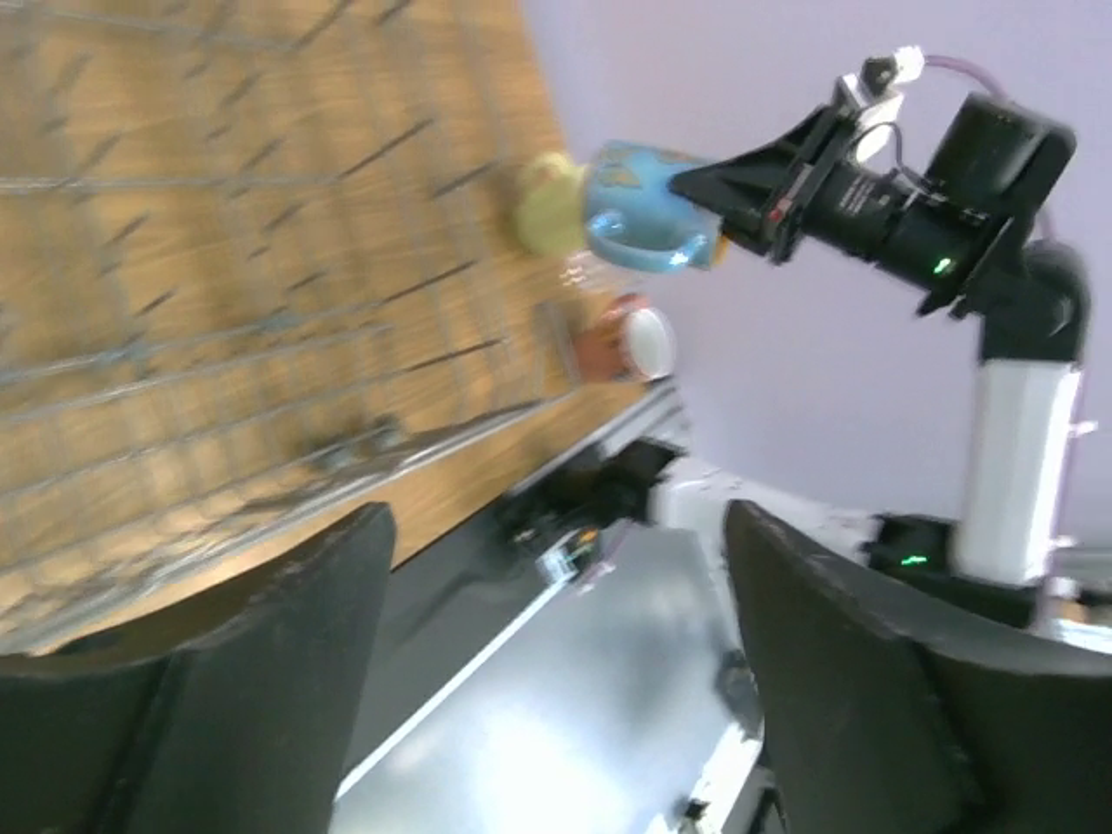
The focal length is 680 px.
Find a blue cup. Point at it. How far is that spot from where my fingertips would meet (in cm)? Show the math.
Where the fingertips would meet: pixel (549, 502), depth: about 14.9 cm
Blue cup: pixel (643, 226), depth: about 50.0 cm
Forward = object depth - fingertip depth = 50.0 - 14.9 = 35.1 cm
Right of the fingertips: about 6.5 cm
Down from the fingertips: about -16.2 cm
Distance = sqrt(forward^2 + right^2 + down^2) = sqrt(35.1^2 + 6.5^2 + (-16.2)^2) = 39.2 cm
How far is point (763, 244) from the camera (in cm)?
47.8
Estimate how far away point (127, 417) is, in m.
0.44
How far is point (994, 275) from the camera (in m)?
0.42
